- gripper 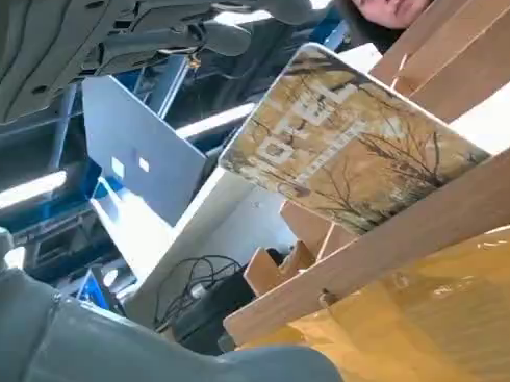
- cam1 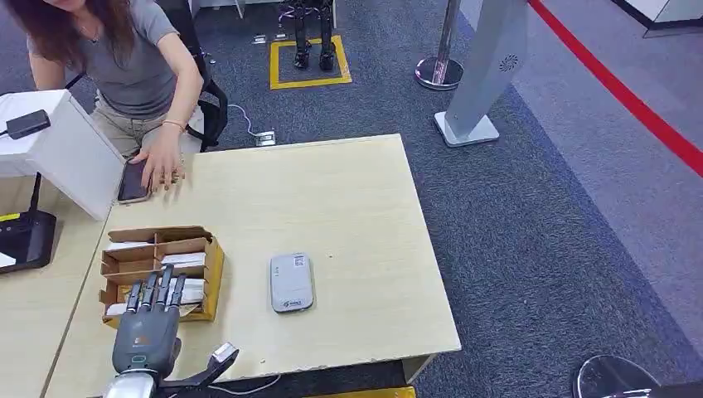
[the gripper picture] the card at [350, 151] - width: 0.045 meters
